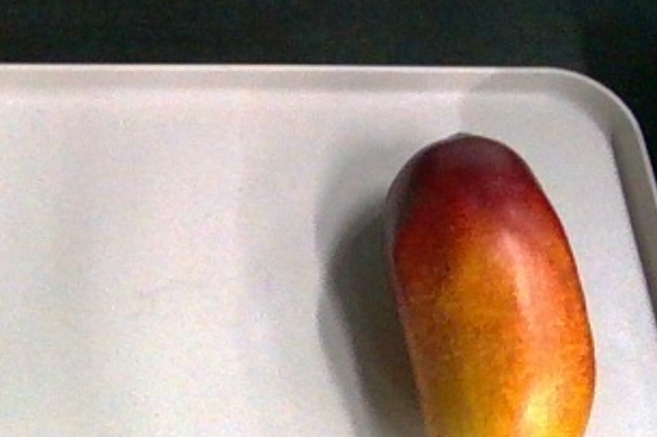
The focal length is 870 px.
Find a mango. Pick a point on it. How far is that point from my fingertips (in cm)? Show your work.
Where the fingertips would meet: at (317, 323), depth ≈ 10.0 cm
Mango: at (490, 313), depth ≈ 26.0 cm
Forward = object depth - fingertip depth = 26.0 - 10.0 = 16.0 cm
Right of the fingertips ≈ 6.6 cm
Down from the fingertips ≈ 3.3 cm
Straight-line distance = √(forward² + right² + down²) = √(16.0² + 6.6² + 3.3²) = 17.6 cm
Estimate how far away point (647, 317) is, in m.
0.312
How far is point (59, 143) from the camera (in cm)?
35.6
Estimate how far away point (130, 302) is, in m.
0.319
